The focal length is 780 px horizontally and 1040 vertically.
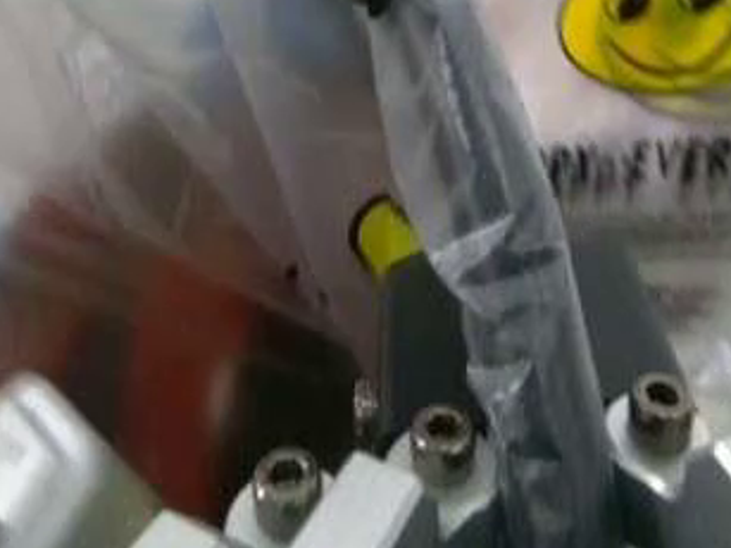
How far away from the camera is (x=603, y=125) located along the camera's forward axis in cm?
39.4

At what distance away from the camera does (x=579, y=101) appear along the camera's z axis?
0.39 metres

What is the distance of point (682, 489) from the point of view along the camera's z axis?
84mm

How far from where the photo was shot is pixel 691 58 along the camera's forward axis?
0.37m

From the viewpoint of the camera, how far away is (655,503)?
87 mm

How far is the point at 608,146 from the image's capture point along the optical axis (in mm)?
396

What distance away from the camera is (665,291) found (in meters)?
0.41

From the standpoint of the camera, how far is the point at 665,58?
1.233 feet
